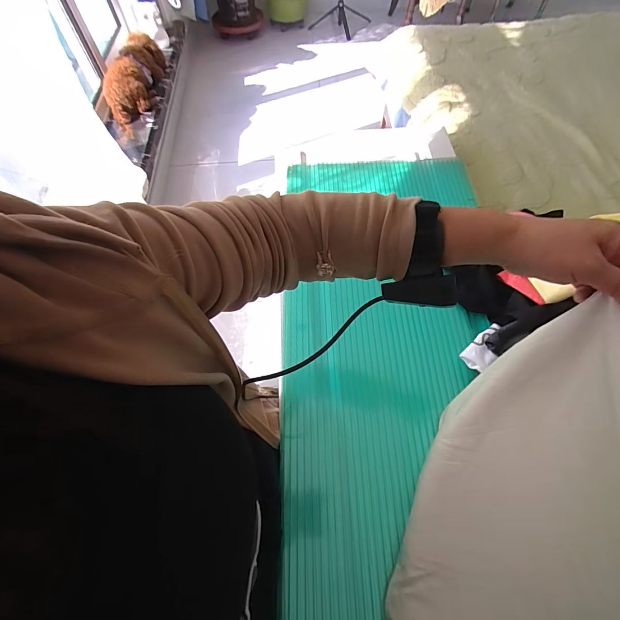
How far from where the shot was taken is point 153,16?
1390 mm

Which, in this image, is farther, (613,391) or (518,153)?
(518,153)

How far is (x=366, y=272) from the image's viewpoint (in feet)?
1.164

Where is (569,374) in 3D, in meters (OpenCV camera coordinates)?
(0.237, 0.058, 0.312)

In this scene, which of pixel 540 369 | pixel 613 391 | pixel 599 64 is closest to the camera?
pixel 613 391

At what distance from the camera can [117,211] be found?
23.1cm

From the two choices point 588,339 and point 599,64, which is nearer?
point 588,339

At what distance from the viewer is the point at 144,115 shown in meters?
1.327

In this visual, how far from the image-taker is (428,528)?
0.402 meters

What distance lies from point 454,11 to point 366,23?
21.06 inches

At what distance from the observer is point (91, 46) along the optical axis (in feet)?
4.097

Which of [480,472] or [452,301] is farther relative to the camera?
[480,472]

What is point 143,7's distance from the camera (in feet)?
4.469

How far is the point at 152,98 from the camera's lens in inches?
53.94

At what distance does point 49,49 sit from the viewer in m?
0.820

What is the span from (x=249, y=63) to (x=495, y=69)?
4.680ft

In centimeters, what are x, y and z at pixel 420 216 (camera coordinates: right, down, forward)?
(10.1, -8.6, 31.5)

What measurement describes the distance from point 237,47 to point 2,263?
2.274m

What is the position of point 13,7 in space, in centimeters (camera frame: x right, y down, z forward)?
(-64.6, -65.9, 74.6)

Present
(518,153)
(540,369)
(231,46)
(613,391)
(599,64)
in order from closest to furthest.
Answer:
(613,391) → (540,369) → (518,153) → (599,64) → (231,46)

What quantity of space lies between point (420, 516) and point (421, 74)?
3.926 ft

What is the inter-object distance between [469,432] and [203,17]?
7.153ft

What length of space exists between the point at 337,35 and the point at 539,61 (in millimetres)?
1589
